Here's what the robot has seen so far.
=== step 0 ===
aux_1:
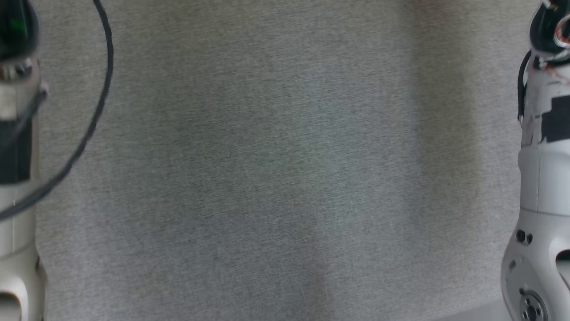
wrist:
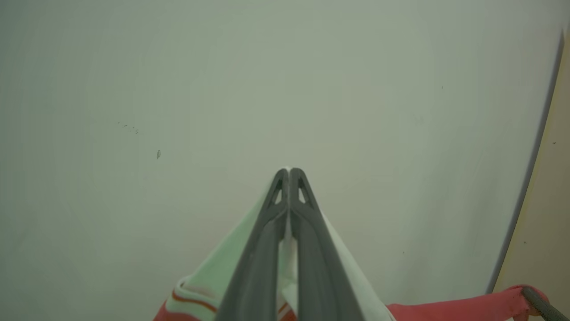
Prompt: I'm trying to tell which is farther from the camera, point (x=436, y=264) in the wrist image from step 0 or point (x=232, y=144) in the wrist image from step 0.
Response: point (x=436, y=264) in the wrist image from step 0

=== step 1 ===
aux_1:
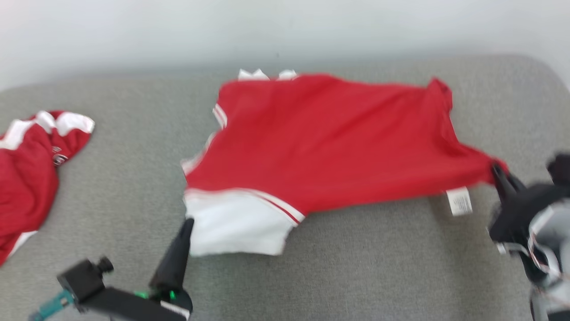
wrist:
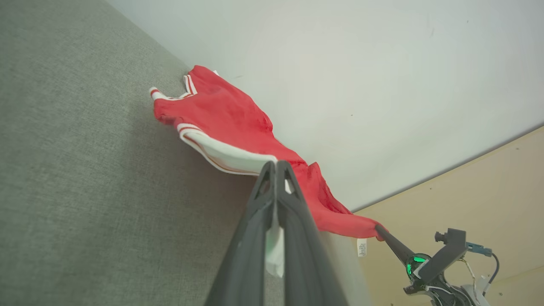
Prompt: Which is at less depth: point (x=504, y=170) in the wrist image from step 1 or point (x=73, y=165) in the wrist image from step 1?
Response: point (x=73, y=165) in the wrist image from step 1

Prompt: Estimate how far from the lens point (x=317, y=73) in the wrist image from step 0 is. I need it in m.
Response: 0.348 m

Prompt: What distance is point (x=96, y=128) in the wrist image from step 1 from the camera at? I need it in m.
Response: 0.177 m

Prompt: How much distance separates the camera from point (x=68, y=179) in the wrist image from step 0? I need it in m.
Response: 0.210 m

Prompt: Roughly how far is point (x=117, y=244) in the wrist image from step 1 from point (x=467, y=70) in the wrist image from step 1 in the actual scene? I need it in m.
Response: 1.042 m

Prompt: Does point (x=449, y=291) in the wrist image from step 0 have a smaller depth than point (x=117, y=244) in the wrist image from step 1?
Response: no

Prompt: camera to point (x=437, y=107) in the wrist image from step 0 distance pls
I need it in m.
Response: 0.544 m

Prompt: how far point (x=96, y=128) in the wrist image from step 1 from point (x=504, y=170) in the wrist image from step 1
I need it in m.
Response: 1.575 m

